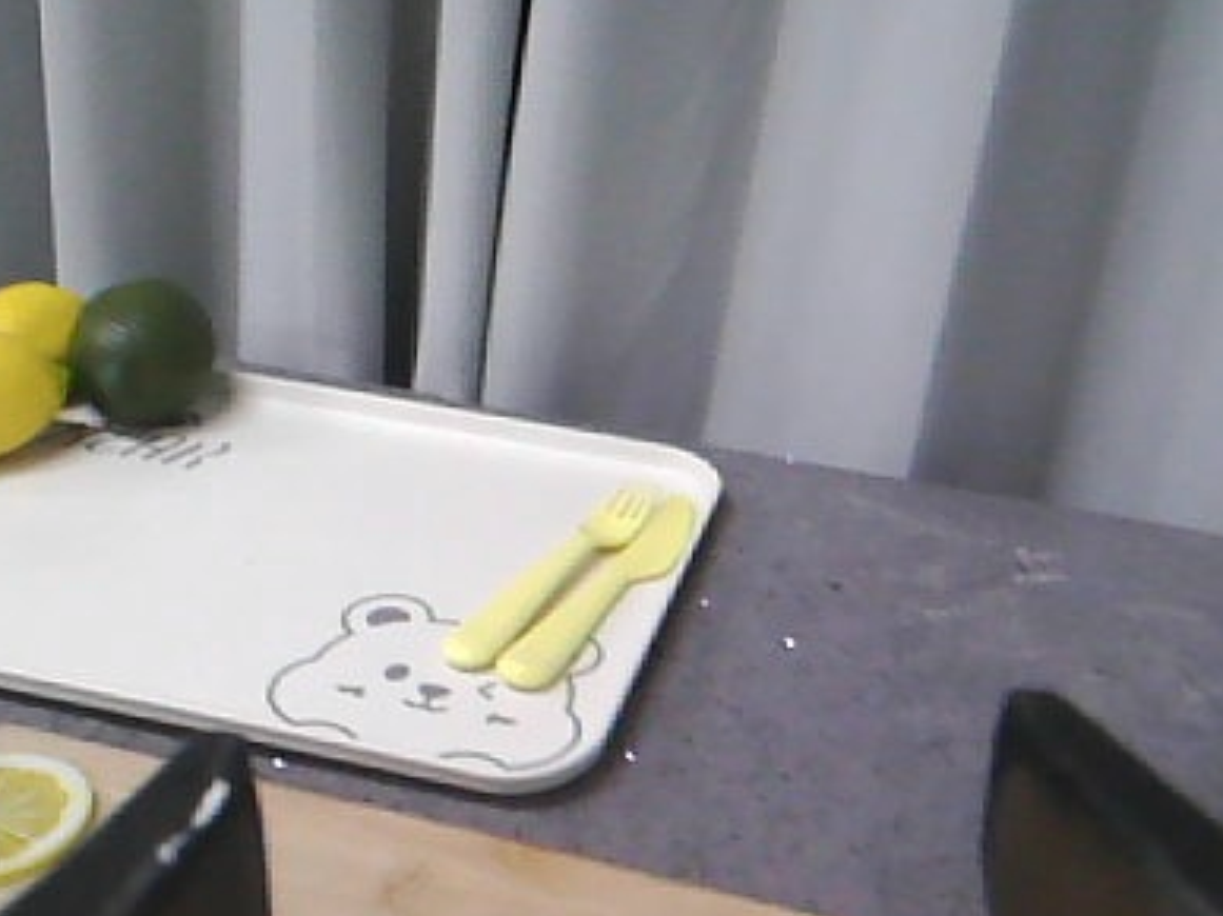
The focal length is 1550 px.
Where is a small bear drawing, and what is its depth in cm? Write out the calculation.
Pixel: (380, 690)
Edge pixels: (316, 653), (577, 718)
Apparent size = √((577 − 316)² + (718 − 653)²) = 269 px
Physical size ≈ 10.3 cm
Distance from the camera = focal length × physical size / apparent size = 1550 × 10.3 / 269 = 59.3 cm
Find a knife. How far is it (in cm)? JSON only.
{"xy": [548, 645], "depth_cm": 59.2}
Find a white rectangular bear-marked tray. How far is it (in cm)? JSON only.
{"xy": [260, 566], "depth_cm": 64.0}
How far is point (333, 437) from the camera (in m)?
0.75
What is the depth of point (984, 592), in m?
0.67
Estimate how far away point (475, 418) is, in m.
0.76
